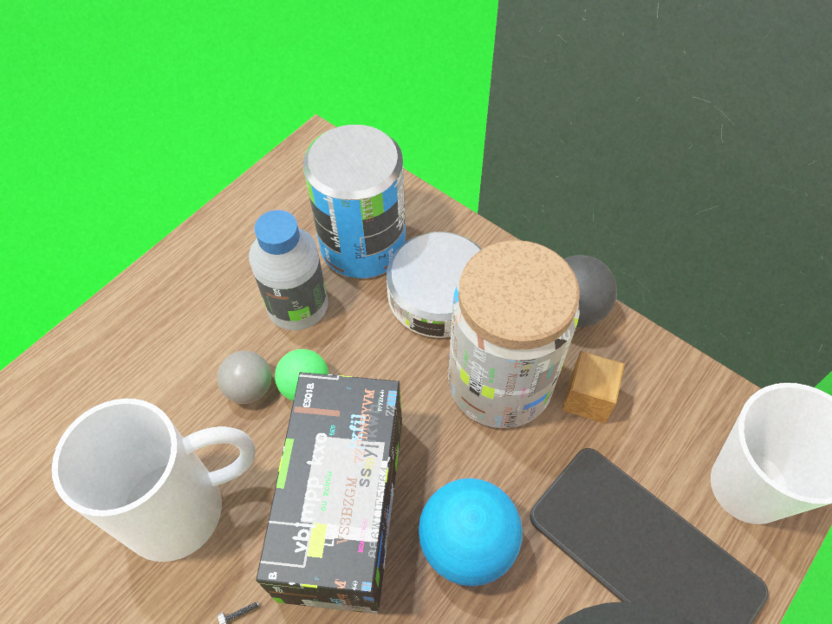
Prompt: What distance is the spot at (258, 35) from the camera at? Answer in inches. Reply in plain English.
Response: Approximately 72.3 in.

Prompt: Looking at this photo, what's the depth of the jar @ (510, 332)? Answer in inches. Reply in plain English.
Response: It's roughly 17.1 in from the lens.

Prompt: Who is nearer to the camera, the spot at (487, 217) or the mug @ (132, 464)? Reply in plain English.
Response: The closer one is the mug @ (132, 464).

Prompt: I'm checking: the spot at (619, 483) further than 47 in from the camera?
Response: no

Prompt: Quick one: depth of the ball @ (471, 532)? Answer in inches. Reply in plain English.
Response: Roughly 17.5 in.

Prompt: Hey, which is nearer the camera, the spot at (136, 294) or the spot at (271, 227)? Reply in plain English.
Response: It's the spot at (271, 227).

